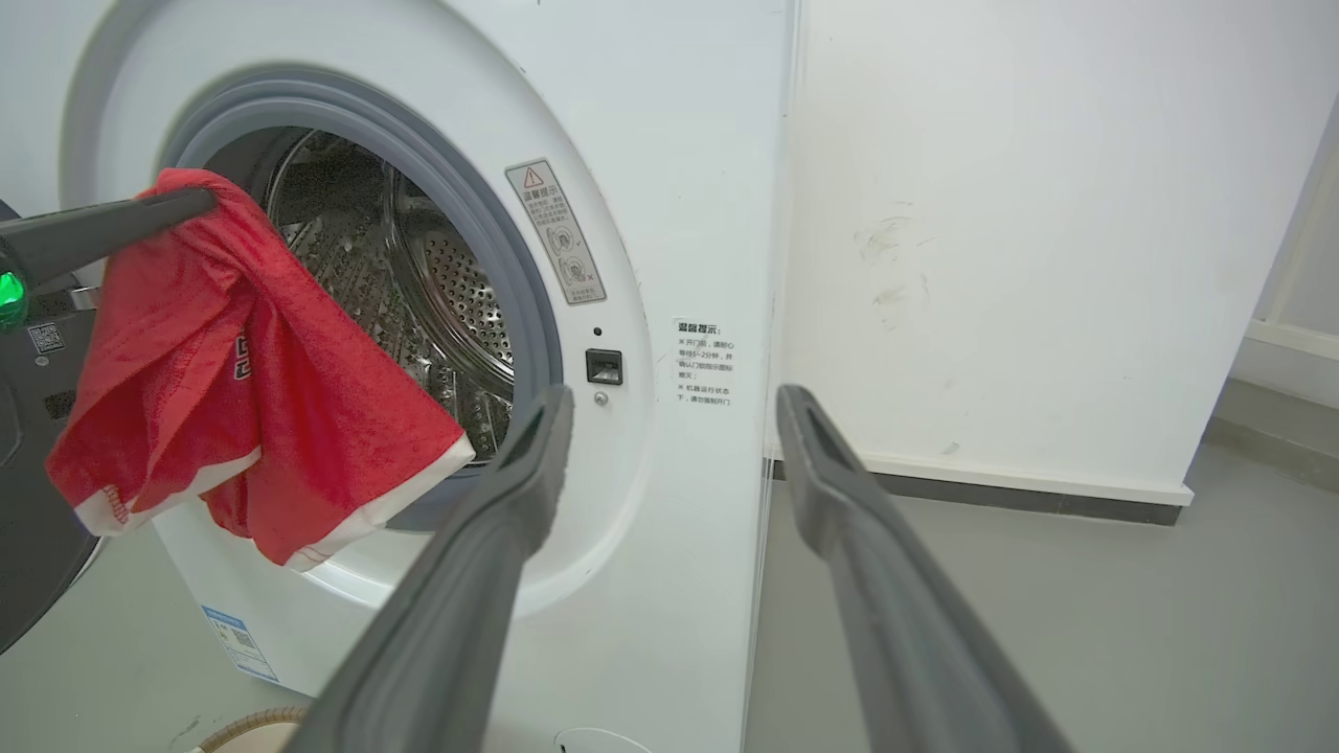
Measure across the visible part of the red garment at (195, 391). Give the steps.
Physical size ≈ 17.3 cm
Endpoints: (102, 290), (338, 547)
Size in the image = √((338 − 102)² + (547 − 290)²) = 349 px
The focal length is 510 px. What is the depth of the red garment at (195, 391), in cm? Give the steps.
Distance from the camera = focal length × physical size / size in the image = 510 × 17.3 / 349 = 25.3 cm
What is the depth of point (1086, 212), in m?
0.706
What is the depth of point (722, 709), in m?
0.396
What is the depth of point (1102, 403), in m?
0.791
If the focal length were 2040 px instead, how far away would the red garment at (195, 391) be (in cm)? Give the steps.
Distance from the camera = focal length × physical size / size in the image = 2040 × 17.3 / 349 = 101.1 cm
